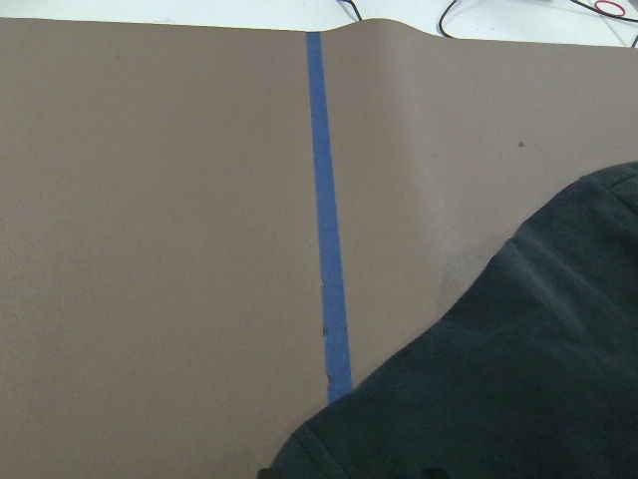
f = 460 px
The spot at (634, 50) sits 14.0 inches from the camera.
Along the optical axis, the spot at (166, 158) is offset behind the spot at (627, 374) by 2.5 inches.
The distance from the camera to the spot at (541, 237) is 9.0 inches.
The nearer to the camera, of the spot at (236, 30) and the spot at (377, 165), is the spot at (377, 165).
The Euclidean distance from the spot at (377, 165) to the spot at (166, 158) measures 4.5 inches.
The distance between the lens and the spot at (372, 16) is 22.6 inches.
